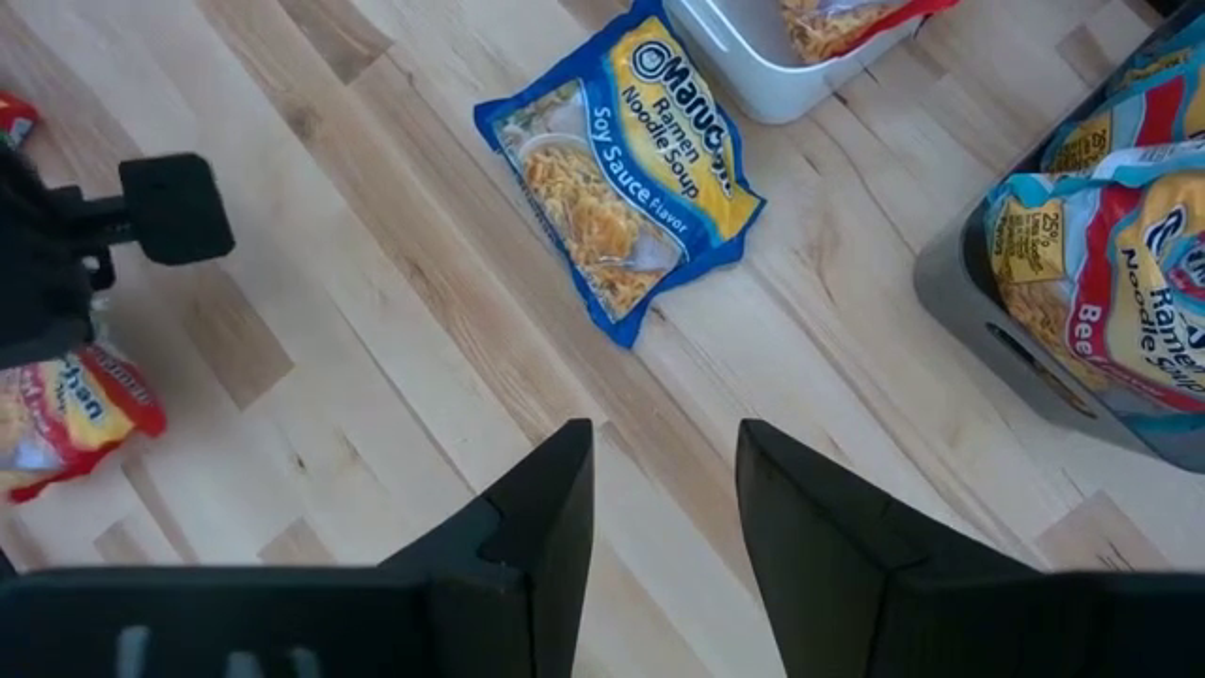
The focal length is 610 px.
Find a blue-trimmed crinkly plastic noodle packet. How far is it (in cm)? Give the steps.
Location: (616, 140)
Endpoints: (564, 58), (696, 275)
Apparent span = √((696 - 564)² + (275 - 58)²) = 254 px
Physical span ≈ 13.9 cm
Distance = focal length × physical span / apparent span = 610 × 13.9 / 254 = 33.4 cm
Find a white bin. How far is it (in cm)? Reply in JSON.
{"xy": [735, 63], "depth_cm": 29.1}
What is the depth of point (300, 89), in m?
0.38
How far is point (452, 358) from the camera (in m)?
0.36
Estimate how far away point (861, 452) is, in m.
0.33
